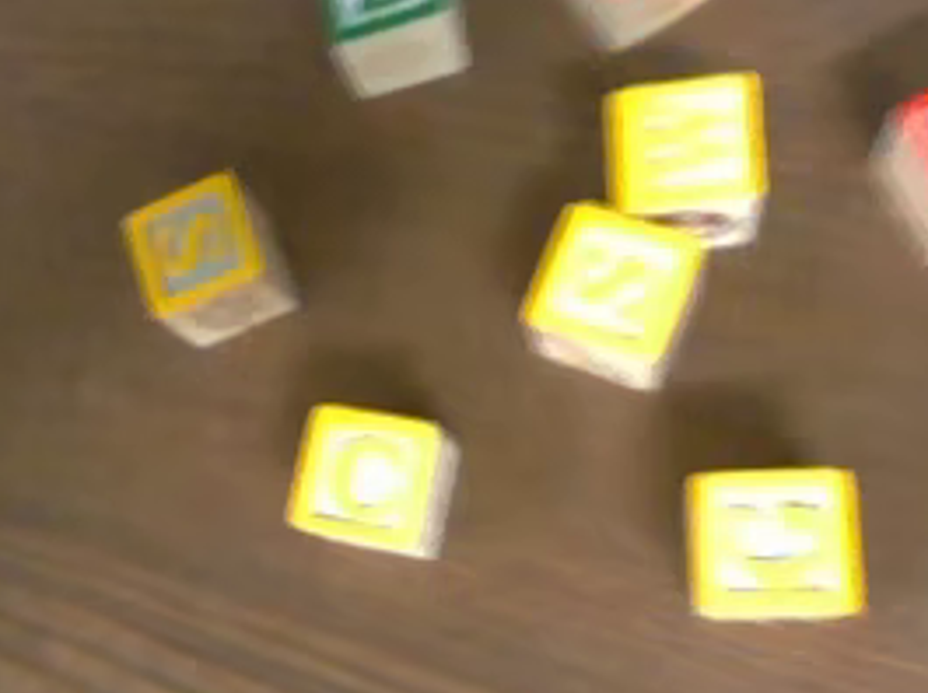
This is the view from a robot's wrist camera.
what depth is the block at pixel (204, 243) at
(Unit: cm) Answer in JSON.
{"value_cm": 29.3}

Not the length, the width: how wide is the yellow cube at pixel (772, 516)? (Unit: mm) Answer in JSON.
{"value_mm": 34}

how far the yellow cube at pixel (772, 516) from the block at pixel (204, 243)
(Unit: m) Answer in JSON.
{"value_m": 0.151}

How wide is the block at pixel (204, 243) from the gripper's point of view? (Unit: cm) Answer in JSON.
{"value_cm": 3.7}

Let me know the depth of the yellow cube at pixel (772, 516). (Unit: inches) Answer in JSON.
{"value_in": 9.5}

